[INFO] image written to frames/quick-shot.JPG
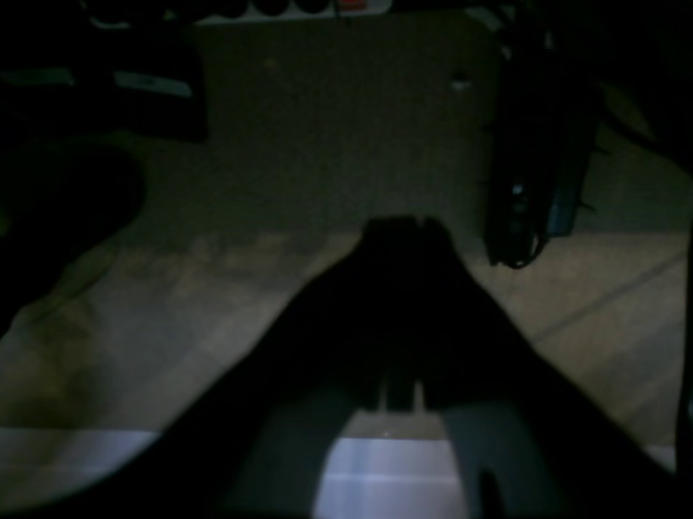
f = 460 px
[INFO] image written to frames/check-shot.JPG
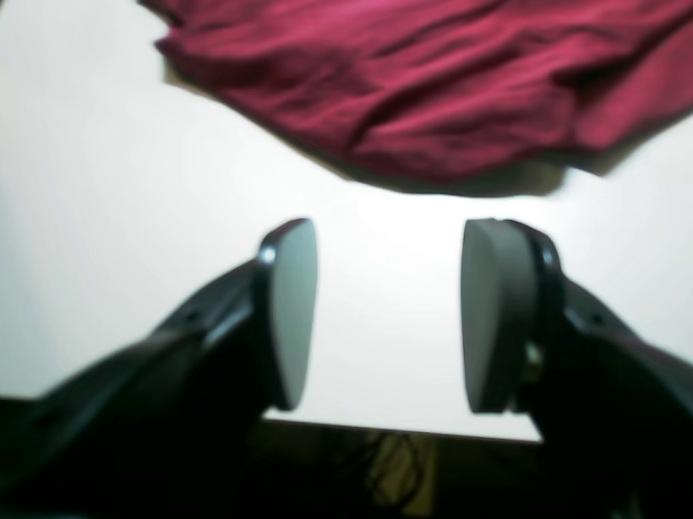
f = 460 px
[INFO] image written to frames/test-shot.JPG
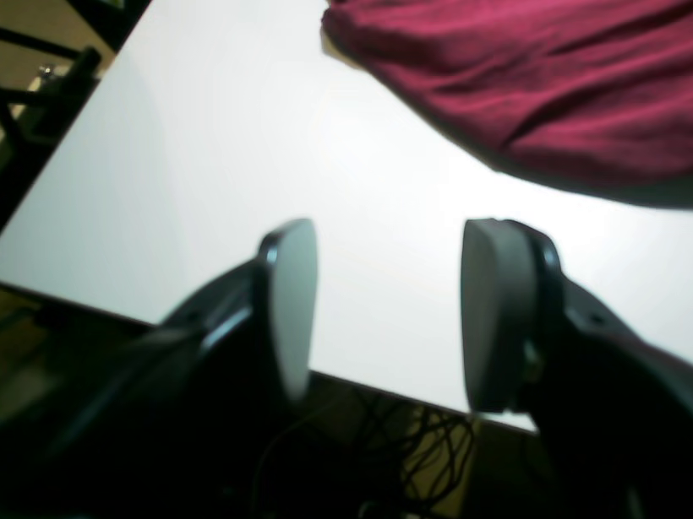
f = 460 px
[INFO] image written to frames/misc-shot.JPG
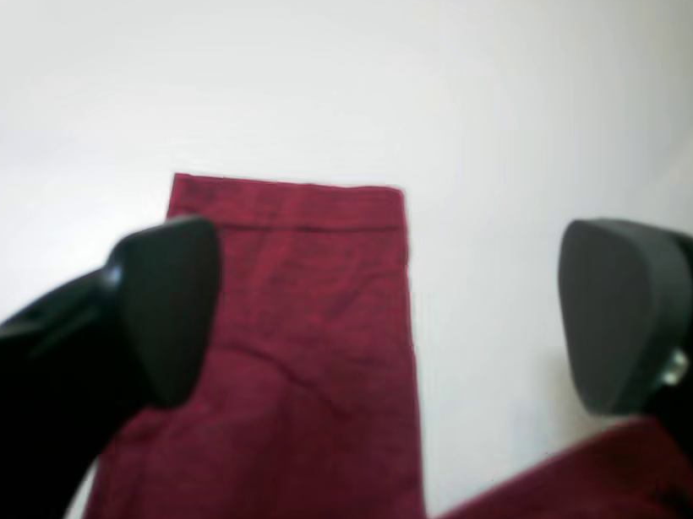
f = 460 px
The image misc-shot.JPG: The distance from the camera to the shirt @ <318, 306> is 19.1 cm.
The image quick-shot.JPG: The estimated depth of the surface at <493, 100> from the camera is 57.9 cm.
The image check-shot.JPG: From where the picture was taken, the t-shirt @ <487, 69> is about 21.3 cm away.
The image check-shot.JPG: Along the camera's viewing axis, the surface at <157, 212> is 27.4 cm out.
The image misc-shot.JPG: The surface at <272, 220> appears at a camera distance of 19.8 cm.
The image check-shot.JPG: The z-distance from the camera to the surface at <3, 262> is 29.7 cm.
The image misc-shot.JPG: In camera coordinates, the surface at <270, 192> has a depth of 20.1 cm.
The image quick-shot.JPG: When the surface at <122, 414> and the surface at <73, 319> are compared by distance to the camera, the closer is the surface at <73, 319>.
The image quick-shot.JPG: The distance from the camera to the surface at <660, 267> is 71.2 cm.
